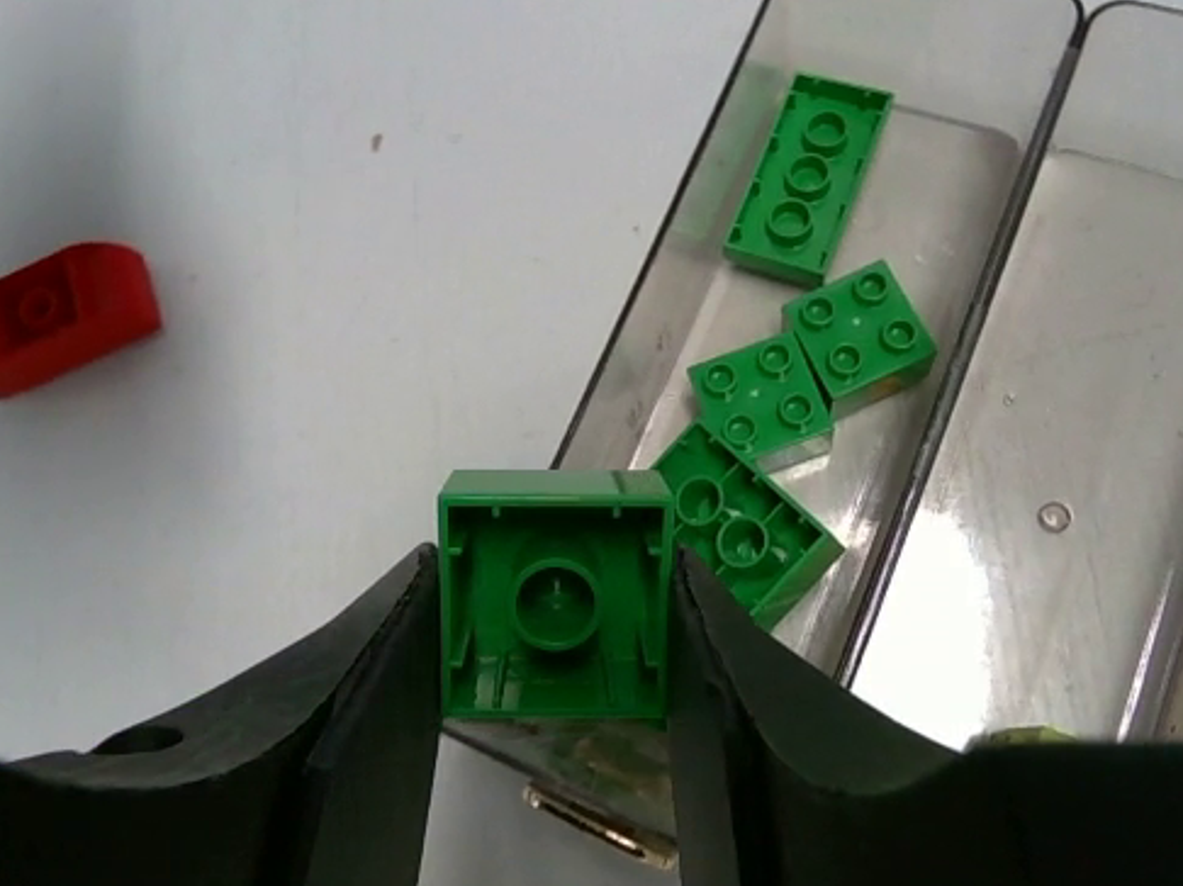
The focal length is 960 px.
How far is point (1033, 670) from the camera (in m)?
0.249
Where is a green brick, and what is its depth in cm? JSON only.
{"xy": [811, 169], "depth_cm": 29.1}
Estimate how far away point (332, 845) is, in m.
0.080
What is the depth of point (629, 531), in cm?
13.5
